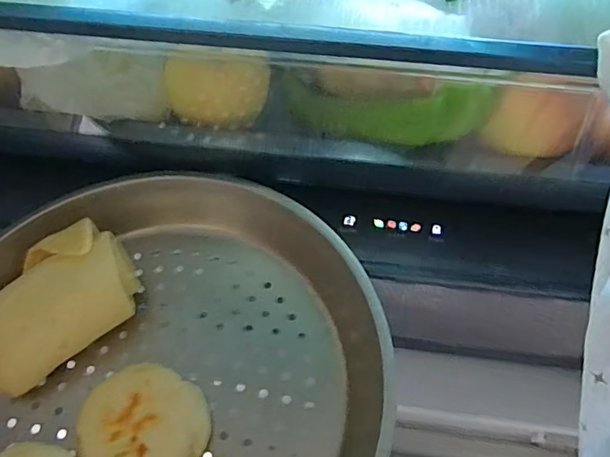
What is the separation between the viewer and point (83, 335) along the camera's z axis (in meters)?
0.344

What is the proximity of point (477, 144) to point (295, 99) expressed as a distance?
0.164 metres

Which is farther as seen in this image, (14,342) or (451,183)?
(451,183)

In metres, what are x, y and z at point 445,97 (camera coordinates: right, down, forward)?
(0.104, -0.098, 0.388)

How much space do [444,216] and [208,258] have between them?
207 mm

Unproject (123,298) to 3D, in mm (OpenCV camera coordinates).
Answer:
(-132, 52, 359)

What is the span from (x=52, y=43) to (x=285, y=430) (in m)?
0.290

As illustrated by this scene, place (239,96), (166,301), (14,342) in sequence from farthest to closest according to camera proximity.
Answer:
1. (239,96)
2. (166,301)
3. (14,342)

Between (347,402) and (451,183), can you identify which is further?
(451,183)

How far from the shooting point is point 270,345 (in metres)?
0.373

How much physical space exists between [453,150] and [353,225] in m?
0.106

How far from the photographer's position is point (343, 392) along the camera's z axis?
34.4 centimetres

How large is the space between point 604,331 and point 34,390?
0.358 m

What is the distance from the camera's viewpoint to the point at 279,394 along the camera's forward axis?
1.152ft

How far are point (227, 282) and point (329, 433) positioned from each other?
14.1 cm

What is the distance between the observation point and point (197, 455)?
32.1 centimetres

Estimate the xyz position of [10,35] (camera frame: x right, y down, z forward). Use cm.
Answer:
(-18.6, -12.1, 31.3)

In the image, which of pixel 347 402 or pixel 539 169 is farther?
pixel 539 169

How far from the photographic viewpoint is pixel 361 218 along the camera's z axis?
0.450 meters

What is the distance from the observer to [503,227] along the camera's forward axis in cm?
43.0

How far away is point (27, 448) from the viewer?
304 mm

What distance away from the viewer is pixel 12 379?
1.124ft

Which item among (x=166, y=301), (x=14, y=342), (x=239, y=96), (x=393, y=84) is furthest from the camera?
(x=239, y=96)
